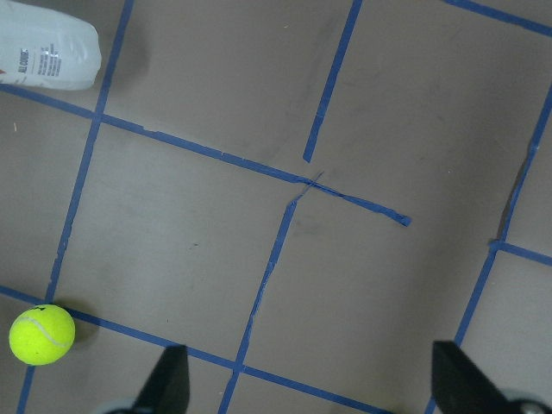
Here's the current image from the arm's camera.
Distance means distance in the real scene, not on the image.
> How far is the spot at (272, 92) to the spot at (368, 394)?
381 mm.
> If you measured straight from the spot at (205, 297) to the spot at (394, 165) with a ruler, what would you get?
273 mm.
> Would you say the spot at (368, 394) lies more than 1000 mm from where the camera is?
No.
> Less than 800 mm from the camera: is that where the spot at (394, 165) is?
Yes.
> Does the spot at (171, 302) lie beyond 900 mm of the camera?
No.
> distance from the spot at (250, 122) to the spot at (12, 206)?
306 mm.
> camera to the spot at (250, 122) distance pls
457 mm.
